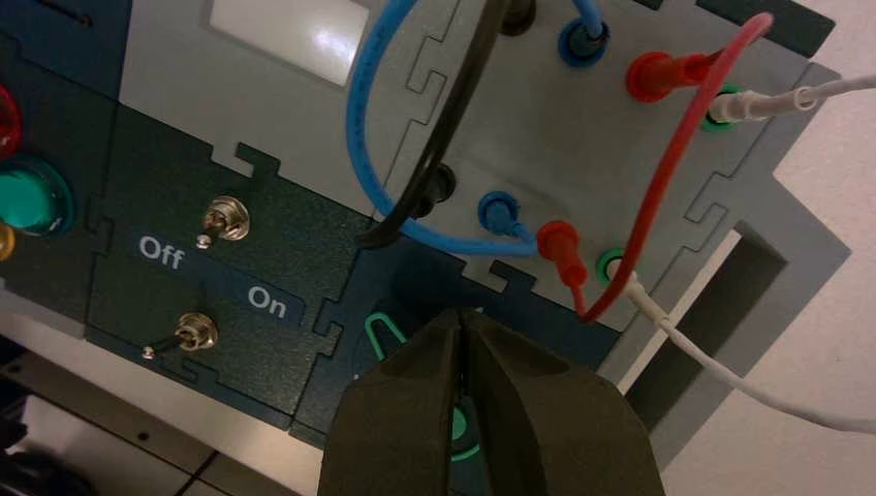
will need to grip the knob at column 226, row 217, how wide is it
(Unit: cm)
About 1.6 centimetres.
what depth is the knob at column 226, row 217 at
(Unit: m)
About 0.158 metres.
